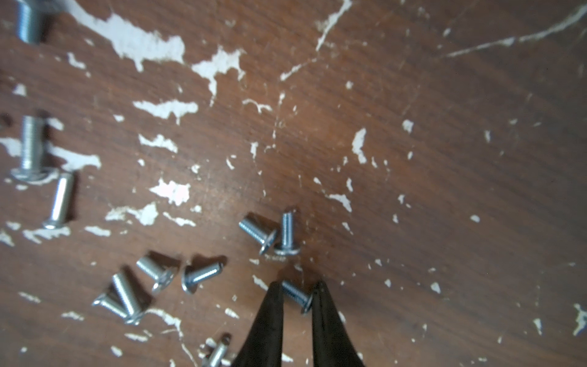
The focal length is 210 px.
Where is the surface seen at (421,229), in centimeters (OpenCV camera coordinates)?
(5.4, 2.1, 8.9)

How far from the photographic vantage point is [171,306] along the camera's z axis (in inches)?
4.02

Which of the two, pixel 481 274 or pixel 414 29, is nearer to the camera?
pixel 414 29

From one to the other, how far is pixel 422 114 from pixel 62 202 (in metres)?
0.148

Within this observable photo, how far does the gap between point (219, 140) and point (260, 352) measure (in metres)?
0.068

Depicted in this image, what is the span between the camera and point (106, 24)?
0.072 metres

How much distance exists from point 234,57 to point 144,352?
0.145 m

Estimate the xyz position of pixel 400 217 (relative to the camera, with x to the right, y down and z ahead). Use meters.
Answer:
(0.045, 0.015, 0.087)

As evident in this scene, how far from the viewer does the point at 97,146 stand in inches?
3.25

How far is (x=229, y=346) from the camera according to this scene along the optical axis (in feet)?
0.354

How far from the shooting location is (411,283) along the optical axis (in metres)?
0.096

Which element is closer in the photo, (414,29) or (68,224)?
(414,29)

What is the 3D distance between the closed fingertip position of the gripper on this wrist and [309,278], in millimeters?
9

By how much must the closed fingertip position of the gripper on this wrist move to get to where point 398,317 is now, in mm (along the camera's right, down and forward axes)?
(50, 13, 6)

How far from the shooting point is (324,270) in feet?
0.311

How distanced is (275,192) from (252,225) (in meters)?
0.016

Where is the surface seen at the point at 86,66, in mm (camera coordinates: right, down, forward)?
(-77, -38, 75)

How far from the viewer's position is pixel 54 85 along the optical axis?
7.7 centimetres

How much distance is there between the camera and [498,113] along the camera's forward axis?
0.076 meters

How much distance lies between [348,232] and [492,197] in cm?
6.0

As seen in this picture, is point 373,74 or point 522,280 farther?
point 522,280

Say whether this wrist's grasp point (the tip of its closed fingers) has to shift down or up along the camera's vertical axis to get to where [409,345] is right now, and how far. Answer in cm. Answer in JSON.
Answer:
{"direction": "down", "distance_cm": 2.9}

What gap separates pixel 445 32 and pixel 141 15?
0.105 m

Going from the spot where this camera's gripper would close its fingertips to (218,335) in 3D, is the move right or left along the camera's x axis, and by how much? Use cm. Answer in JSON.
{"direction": "left", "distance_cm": 4.0}

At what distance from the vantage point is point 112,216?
0.090 metres
